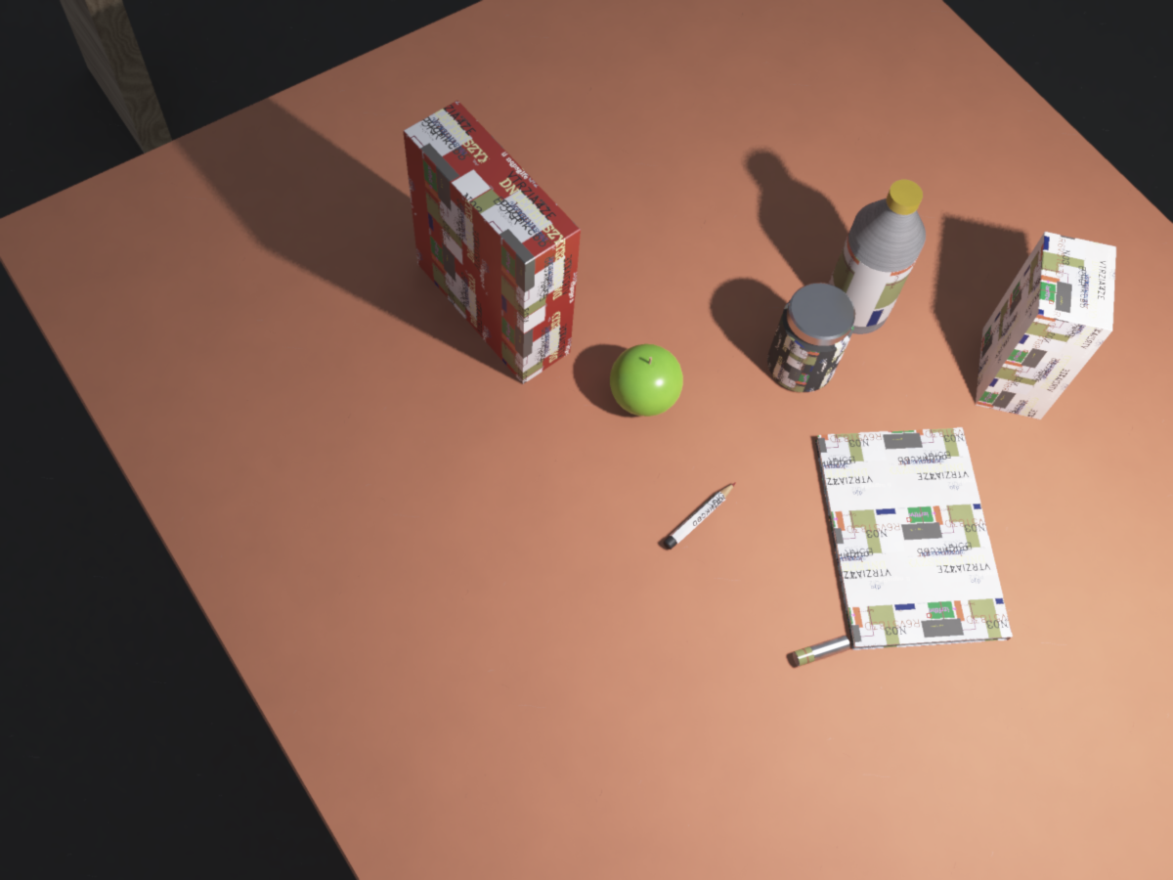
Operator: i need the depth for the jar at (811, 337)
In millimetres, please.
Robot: roughly 1186 mm
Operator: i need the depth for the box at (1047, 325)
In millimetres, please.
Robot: roughly 1139 mm
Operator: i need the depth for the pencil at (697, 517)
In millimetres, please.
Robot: roughly 1199 mm
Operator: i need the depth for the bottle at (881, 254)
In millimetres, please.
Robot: roughly 1192 mm
